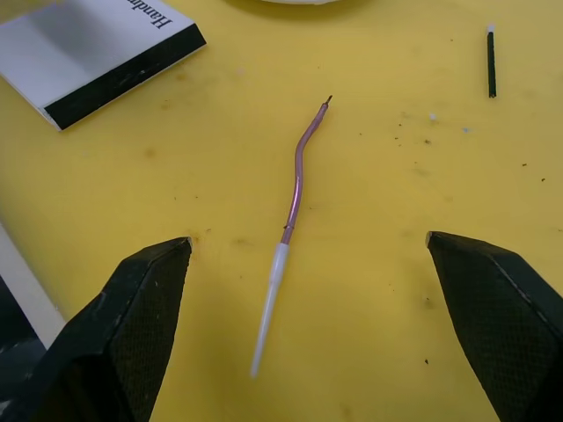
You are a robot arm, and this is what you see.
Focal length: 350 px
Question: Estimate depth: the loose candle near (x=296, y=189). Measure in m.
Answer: Looks like 0.132 m.

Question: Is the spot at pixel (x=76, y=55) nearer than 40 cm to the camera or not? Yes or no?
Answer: Yes

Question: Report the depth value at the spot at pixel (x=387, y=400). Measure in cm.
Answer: Around 9.6 cm.

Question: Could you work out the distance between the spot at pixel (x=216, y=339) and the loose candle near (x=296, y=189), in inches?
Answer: Straight line: 2.4 in.

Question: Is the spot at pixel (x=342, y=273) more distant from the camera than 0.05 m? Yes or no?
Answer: Yes

